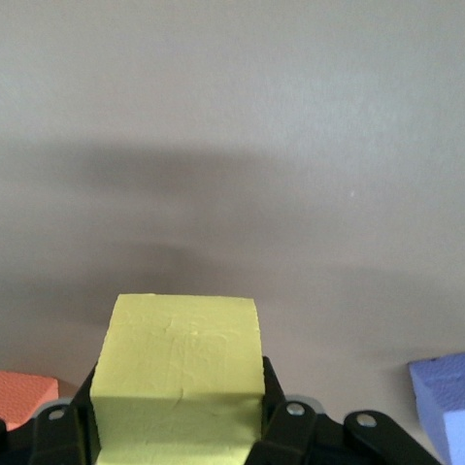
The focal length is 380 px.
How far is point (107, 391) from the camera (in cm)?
12.0
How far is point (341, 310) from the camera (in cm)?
29.8
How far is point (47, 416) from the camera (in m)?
0.110
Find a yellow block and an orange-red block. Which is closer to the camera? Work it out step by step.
Yellow block: pixel (178, 390), depth ~ 12.0 cm
Orange-red block: pixel (9, 397), depth ~ 31.6 cm
Comparison: 12.0 < 31.6
Answer: yellow block
